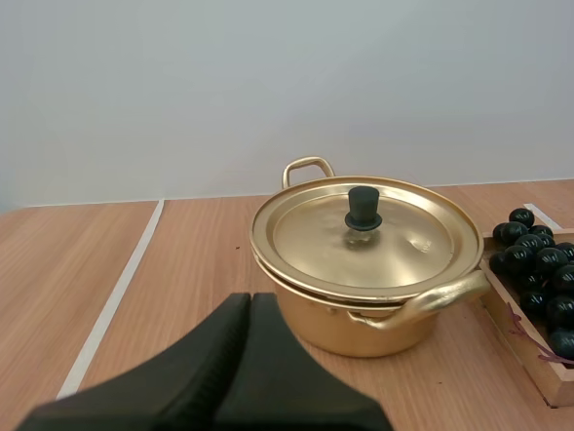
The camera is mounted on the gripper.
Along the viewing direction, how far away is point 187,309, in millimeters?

324 mm, roughly.

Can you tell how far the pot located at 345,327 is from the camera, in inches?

About 9.6 in.

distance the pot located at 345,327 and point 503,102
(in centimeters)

My estimate is 36.1 cm.

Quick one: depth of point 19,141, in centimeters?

Approximately 45.4 cm.

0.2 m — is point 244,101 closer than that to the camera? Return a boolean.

False

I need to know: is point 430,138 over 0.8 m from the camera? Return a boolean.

False

